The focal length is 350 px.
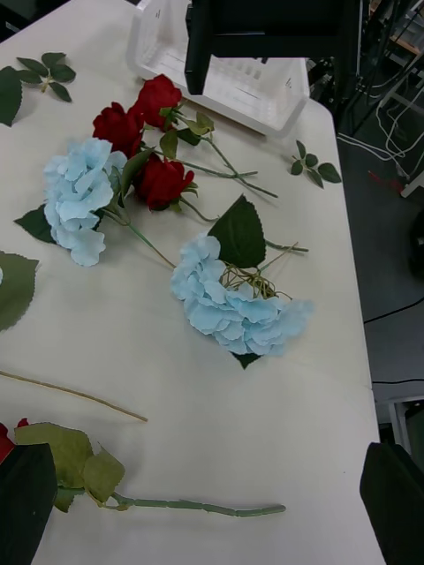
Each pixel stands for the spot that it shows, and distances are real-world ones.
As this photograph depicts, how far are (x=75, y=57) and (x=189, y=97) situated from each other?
23.0 centimetres

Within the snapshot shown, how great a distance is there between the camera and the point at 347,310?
55.9cm

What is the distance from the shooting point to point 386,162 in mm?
2959

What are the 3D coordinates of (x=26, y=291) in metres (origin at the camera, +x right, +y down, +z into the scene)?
(-0.199, 0.010, 0.374)

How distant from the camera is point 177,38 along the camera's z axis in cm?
81.7

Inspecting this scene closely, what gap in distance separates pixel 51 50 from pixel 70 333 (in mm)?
588

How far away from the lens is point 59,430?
0.258 m

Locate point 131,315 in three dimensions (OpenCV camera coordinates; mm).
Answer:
(-93, 39, 407)

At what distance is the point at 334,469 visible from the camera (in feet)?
1.305

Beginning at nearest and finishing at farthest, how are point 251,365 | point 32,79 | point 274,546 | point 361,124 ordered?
point 274,546 → point 251,365 → point 32,79 → point 361,124

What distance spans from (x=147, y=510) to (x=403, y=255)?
7.740 ft

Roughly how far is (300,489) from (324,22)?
0.425m

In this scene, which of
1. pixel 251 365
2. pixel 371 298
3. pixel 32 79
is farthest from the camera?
pixel 371 298

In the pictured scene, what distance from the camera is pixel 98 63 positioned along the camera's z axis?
0.685 m

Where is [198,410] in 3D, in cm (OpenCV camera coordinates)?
(-1.3, 13.8, 37.5)

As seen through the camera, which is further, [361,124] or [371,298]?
[361,124]

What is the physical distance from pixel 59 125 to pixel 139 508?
0.538 m

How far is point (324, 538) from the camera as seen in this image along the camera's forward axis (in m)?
0.351

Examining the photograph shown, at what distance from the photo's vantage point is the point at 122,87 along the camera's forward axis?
2.193 ft

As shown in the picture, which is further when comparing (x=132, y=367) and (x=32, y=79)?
(x=32, y=79)

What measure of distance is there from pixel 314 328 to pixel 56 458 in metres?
0.370

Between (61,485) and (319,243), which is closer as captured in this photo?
(61,485)

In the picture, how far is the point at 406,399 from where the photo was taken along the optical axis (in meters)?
0.686
